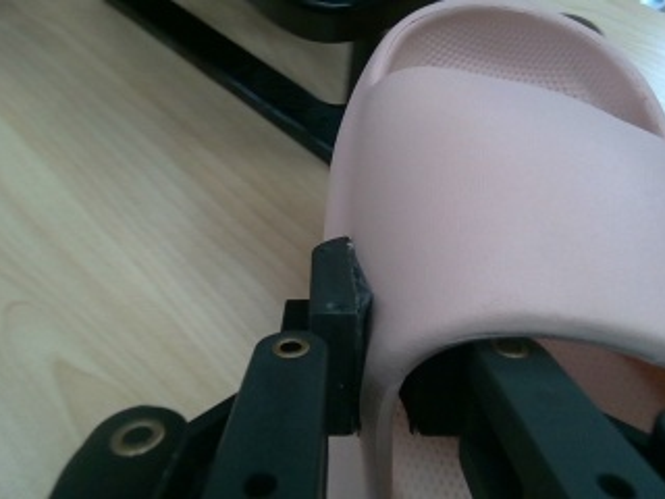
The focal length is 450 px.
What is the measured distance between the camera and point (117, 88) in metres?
0.299

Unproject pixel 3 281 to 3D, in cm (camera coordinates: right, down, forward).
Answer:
(-16.5, 1.6, 22.4)

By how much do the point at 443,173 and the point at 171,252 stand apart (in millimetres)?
180

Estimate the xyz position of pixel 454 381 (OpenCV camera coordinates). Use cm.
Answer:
(2.1, 2.3, 7.8)

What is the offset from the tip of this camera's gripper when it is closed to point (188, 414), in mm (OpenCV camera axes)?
(-72, 66, 84)

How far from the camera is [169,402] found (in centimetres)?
19.9

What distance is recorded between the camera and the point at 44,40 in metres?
0.321

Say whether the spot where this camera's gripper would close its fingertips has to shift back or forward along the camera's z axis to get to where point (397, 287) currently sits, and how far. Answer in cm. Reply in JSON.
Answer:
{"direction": "back", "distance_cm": 3.0}

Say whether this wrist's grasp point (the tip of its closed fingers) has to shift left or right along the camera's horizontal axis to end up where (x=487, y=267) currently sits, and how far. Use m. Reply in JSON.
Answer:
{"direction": "right", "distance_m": 0.018}

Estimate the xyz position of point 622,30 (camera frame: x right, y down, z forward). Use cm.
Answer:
(23.2, -17.6, 35.9)

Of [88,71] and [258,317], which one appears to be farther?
[88,71]

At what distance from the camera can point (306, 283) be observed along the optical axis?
0.231 metres

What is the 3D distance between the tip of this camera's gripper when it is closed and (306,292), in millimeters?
120

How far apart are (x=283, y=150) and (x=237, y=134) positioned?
0.032 meters

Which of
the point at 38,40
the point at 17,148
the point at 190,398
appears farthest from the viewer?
the point at 38,40

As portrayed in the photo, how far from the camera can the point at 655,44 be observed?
351 millimetres

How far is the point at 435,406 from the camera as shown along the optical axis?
79mm

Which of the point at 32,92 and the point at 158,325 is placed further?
the point at 32,92

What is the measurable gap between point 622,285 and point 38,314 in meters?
0.238

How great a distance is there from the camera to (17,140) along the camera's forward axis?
0.892ft

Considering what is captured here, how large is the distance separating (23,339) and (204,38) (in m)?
0.222

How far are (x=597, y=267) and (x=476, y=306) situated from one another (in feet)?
0.080

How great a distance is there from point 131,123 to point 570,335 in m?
0.283

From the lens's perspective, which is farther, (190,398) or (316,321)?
(190,398)

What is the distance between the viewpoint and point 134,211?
0.819 ft

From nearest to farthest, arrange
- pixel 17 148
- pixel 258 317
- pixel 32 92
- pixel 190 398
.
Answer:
pixel 190 398
pixel 258 317
pixel 17 148
pixel 32 92

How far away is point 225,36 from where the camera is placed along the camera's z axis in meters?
0.314
